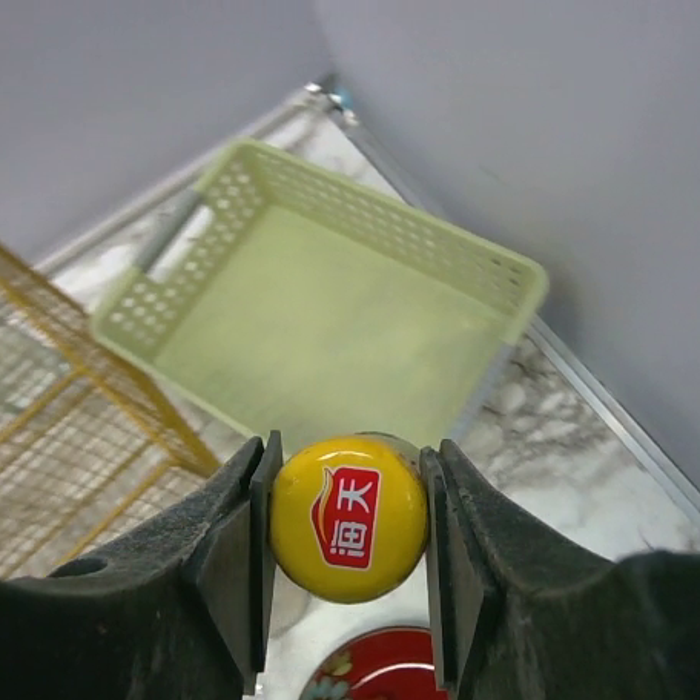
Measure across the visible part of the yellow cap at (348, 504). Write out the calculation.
Actual span ≈ 3.1 cm
Endpoints: (348, 438), (348, 602)
Apparent span = 602 − 438 = 164 px
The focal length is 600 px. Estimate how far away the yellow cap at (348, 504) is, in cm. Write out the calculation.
Depth = focal length × actual span / apparent span = 600 × 3.1 / 164 = 11.3 cm
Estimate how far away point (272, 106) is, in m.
0.63
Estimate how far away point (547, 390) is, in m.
0.47
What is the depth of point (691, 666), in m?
0.03
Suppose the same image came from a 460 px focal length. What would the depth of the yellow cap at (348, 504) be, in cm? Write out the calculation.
Depth = focal length × actual span / apparent span = 460 × 3.1 / 164 = 8.7 cm
